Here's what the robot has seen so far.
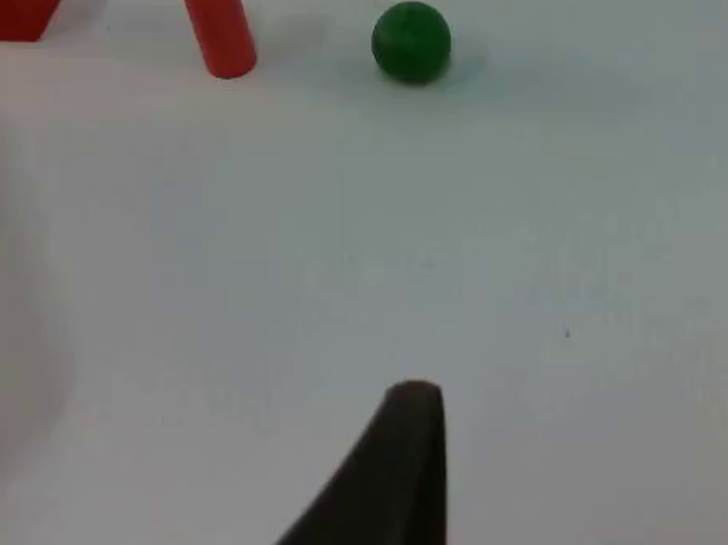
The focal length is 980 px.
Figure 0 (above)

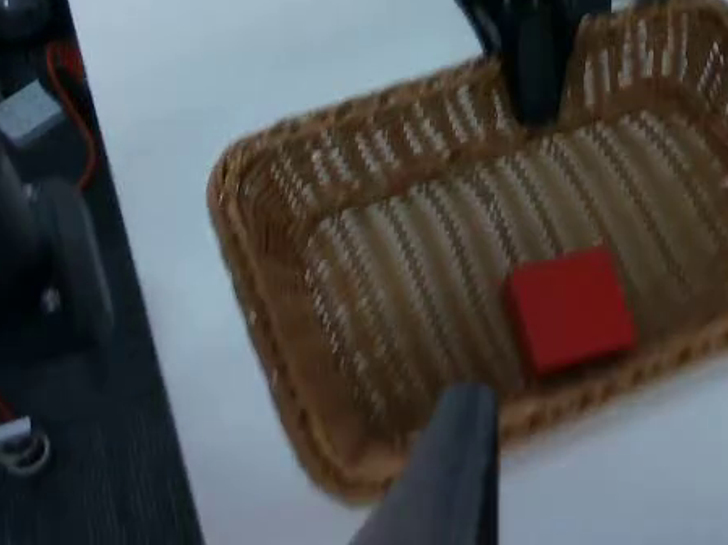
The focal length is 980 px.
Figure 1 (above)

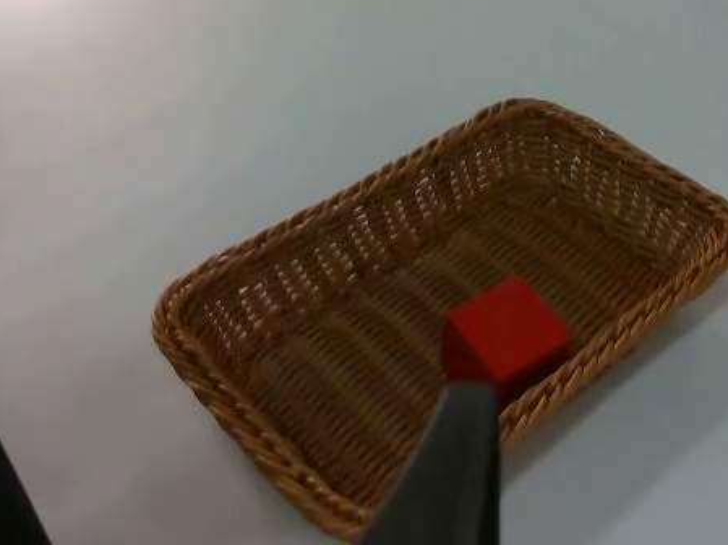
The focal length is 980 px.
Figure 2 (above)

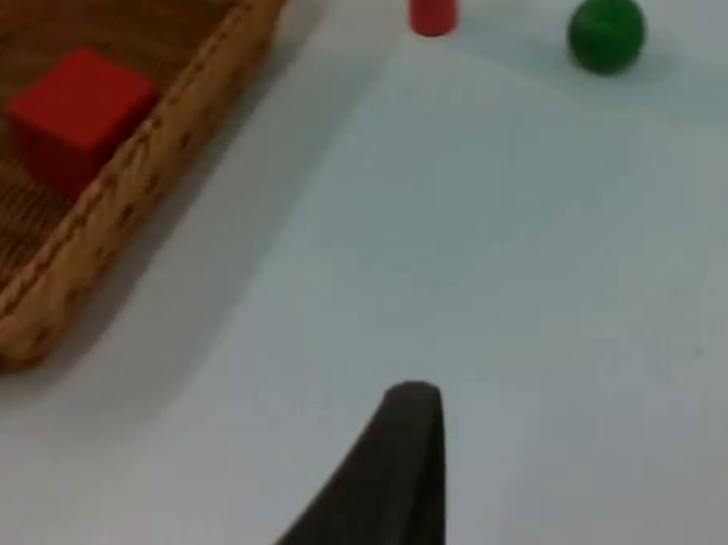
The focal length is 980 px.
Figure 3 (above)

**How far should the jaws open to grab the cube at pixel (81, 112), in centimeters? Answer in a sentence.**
The span of the cube at pixel (81, 112) from edge to edge is 6.6cm.

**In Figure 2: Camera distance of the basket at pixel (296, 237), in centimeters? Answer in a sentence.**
Seen from the camera, the basket at pixel (296, 237) lies at a depth of 55.8cm.

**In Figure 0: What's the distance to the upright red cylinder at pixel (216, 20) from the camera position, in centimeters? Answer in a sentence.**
Measured from the camera, the upright red cylinder at pixel (216, 20) is 52.9cm away.

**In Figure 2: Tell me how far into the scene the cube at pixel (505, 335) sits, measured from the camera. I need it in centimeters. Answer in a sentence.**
The cube at pixel (505, 335) lies at roughly 50.2cm from the camera.

